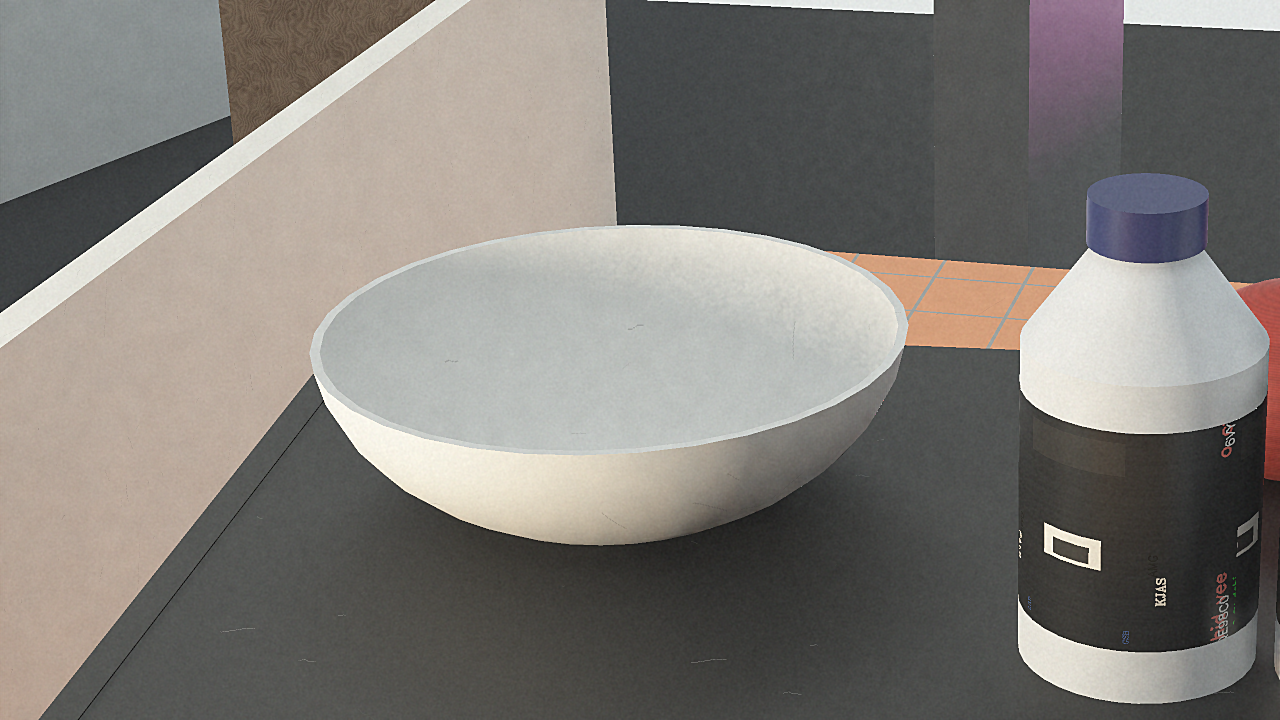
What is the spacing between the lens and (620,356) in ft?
3.025

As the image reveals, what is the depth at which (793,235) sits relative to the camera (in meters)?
4.308

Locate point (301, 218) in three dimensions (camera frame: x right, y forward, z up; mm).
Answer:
(-170, 1435, 71)

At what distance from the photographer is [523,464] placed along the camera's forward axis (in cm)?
77.3

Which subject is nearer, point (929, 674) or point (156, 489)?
point (929, 674)

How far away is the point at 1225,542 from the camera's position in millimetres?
722

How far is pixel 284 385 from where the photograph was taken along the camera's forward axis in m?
1.432

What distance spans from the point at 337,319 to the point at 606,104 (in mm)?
1003

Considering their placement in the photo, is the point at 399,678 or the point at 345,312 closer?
the point at 399,678

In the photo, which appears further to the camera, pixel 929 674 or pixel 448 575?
pixel 448 575

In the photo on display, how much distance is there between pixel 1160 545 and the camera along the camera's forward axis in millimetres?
717

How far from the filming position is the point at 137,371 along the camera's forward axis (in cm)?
128.5

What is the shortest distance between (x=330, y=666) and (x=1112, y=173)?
11.692 ft

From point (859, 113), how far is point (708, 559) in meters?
4.054

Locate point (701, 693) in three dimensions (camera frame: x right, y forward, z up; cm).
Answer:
(1.6, 75.0, -8.7)

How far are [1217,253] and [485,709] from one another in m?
3.533

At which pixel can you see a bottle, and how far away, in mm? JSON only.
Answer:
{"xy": [1141, 458], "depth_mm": 708}

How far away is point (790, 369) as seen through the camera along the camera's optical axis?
2.945 feet
